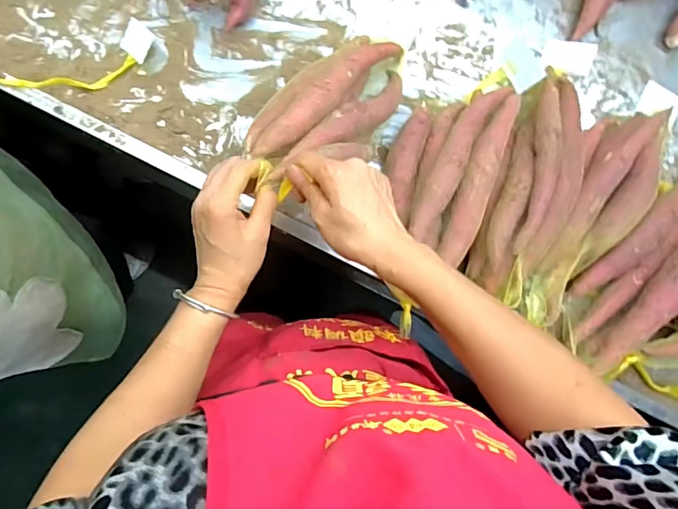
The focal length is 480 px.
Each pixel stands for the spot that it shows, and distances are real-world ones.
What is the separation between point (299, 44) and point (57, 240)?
1.380 feet

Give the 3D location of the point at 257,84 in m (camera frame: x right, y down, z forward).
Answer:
(-0.108, -0.223, 0.619)

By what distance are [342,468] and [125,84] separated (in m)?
0.548

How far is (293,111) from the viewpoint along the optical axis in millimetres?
504

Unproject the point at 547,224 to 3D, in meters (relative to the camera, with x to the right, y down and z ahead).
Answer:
(0.242, -0.035, 0.573)

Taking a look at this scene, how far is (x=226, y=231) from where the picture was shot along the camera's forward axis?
42.5 centimetres

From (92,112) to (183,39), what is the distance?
150 millimetres

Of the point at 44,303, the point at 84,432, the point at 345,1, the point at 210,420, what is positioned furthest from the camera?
the point at 345,1

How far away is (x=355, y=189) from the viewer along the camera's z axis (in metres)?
0.409

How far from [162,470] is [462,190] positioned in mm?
443

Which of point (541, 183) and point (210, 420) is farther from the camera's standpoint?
point (541, 183)

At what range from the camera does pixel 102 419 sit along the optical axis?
13.89 inches

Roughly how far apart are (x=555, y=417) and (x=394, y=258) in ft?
0.536

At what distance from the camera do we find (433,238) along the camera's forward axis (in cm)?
56.2

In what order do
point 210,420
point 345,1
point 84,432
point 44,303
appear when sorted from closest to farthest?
point 210,420 → point 84,432 → point 44,303 → point 345,1

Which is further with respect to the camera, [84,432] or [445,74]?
[445,74]

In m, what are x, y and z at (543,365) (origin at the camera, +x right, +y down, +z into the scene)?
(0.151, 0.082, 0.363)

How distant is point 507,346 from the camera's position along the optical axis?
371 mm

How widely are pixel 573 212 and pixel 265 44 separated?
44.1 cm

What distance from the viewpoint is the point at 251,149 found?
48.4 cm

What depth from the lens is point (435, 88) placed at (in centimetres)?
65.2

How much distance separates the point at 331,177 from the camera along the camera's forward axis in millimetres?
409

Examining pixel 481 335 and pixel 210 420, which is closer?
pixel 210 420
